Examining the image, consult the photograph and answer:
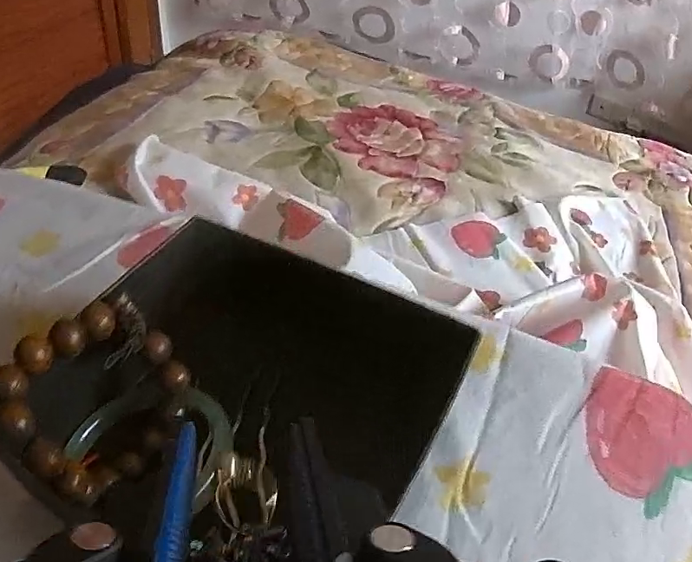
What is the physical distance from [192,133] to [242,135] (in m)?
0.090

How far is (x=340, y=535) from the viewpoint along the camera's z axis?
8.1 centimetres

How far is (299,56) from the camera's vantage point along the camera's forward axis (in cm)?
118.2

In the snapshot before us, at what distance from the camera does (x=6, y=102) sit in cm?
85.2

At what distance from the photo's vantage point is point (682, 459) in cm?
21.6

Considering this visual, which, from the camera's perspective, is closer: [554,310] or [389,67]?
[554,310]

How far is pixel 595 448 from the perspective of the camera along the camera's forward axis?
0.219 m

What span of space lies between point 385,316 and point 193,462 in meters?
0.105

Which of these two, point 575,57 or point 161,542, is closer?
point 161,542

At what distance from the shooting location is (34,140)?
2.699ft

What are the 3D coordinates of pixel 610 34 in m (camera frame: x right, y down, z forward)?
(0.964, -0.850, 1.569)

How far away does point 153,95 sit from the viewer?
967 millimetres

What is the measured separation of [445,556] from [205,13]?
2.275 m

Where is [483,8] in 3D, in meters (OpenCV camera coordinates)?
(0.522, -0.950, 1.675)

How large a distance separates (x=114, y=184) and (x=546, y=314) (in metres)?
0.601

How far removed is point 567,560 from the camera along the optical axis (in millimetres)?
180

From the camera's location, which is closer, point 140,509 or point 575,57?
point 140,509

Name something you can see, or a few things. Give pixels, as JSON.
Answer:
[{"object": "jade bangle", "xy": [106, 425]}, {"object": "gold ring", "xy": [244, 478]}]
